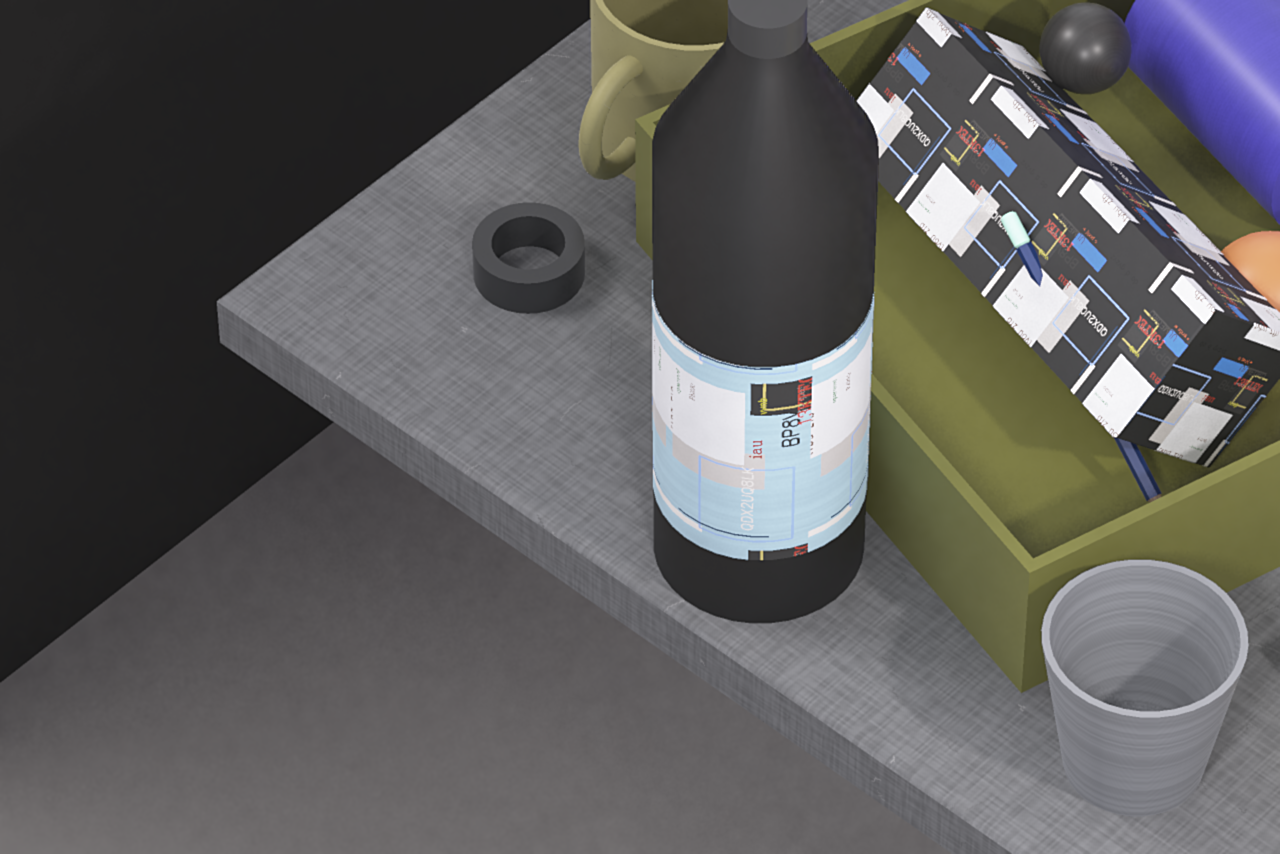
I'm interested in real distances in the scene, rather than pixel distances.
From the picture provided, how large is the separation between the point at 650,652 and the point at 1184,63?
73.4 cm

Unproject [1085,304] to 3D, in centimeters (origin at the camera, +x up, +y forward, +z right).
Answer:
(5.1, 240.1, 18.4)

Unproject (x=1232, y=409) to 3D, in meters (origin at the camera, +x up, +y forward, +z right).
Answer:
(0.007, 2.411, 0.246)

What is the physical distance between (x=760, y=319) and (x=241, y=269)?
90.8cm

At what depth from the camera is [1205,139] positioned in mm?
2527

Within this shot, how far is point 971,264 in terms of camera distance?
2.44 meters

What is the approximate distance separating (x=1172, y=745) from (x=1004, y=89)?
325 millimetres

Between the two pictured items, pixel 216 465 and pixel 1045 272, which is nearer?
pixel 1045 272

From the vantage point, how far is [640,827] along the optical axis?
3080mm

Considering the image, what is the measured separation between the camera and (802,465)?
2318mm

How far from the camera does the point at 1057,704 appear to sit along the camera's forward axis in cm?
228.7

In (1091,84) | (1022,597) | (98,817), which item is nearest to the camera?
(1022,597)

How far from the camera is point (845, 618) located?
238.7 cm

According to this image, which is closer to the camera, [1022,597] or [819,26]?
[1022,597]

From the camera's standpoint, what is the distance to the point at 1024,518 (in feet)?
7.94

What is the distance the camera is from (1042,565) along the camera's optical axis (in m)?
2.31

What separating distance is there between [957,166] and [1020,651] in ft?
0.76
